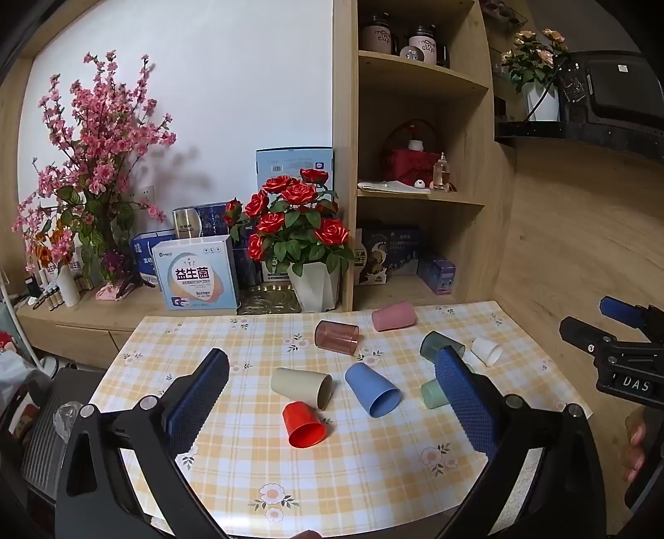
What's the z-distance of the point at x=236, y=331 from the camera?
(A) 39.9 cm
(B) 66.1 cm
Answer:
(B)
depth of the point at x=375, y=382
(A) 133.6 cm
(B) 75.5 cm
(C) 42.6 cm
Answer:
(C)
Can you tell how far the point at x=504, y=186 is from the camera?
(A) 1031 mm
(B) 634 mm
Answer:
(B)
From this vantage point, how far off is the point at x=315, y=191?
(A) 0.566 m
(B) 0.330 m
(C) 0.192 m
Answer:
(A)
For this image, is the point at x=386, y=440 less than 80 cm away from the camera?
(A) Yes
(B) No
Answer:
(A)
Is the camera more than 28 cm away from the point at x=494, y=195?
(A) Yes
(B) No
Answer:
(A)
